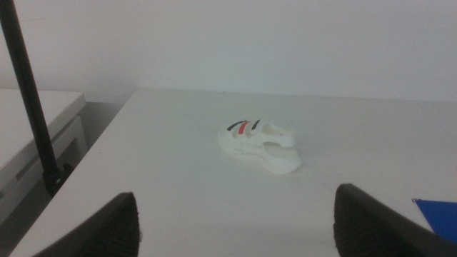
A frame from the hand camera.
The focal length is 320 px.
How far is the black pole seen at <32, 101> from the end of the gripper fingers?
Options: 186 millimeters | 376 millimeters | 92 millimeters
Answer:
376 millimeters
